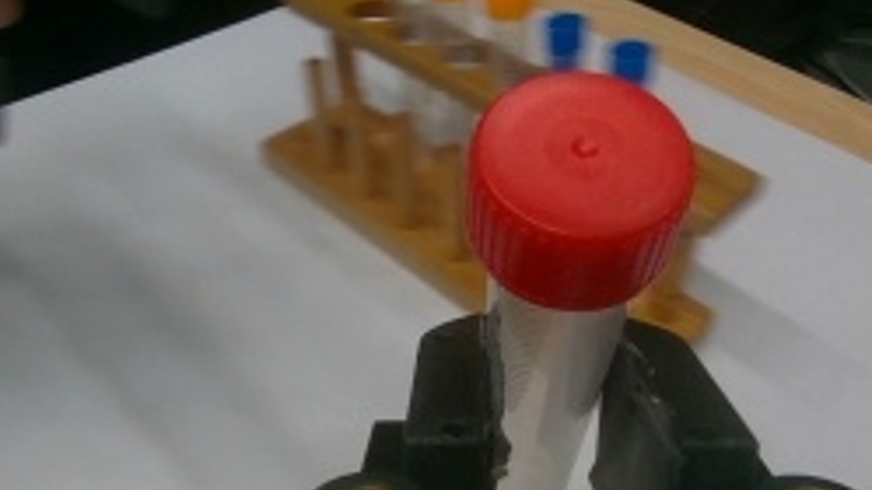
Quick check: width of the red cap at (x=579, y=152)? 1.9 centimeters.
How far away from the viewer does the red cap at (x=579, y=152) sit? 6.5 centimeters.
